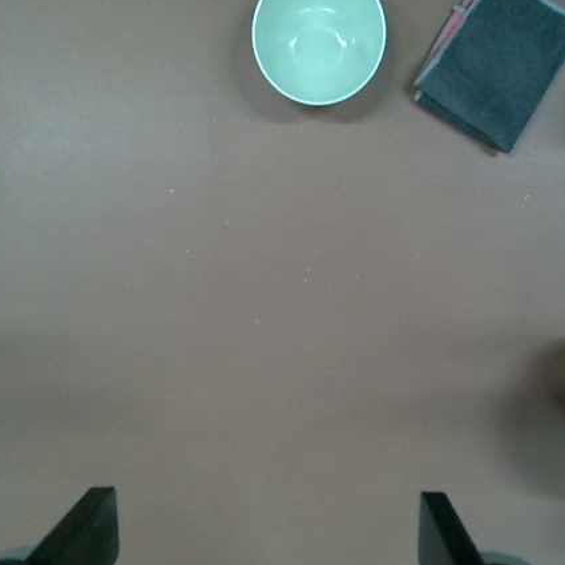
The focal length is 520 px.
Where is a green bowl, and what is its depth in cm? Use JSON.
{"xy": [319, 44], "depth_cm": 50.2}
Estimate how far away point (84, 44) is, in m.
0.511
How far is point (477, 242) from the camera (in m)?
0.549
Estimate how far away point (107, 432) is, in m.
0.598
